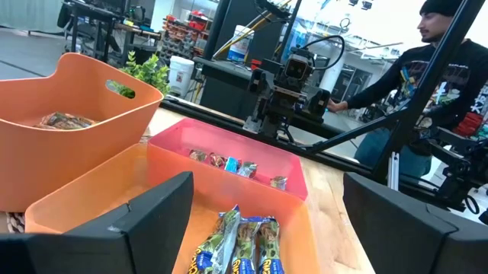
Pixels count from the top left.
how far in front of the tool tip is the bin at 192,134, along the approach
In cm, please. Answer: 41.2 cm
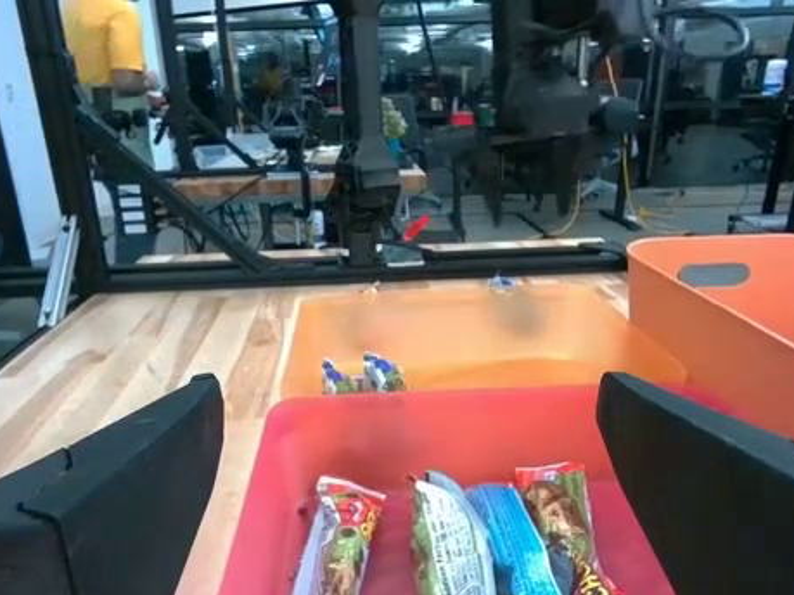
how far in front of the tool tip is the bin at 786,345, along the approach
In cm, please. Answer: 14.0 cm
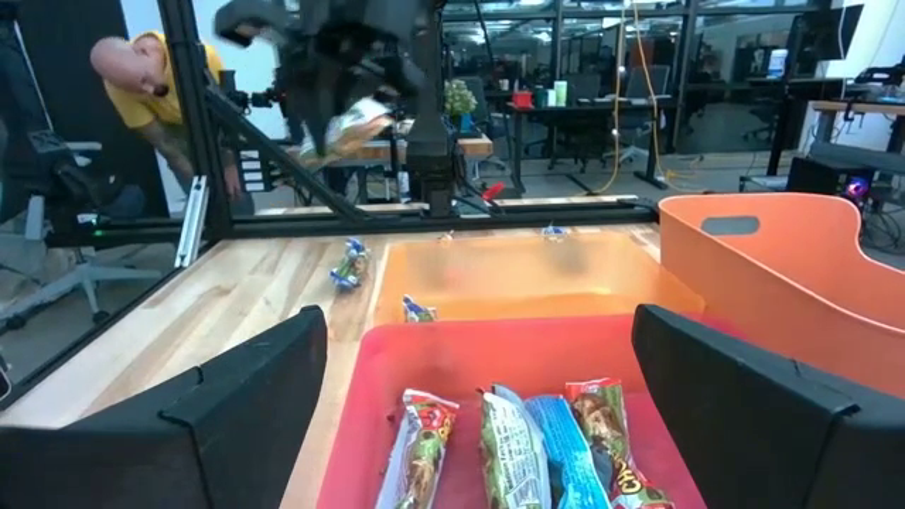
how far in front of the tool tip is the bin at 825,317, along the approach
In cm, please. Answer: 11.7 cm
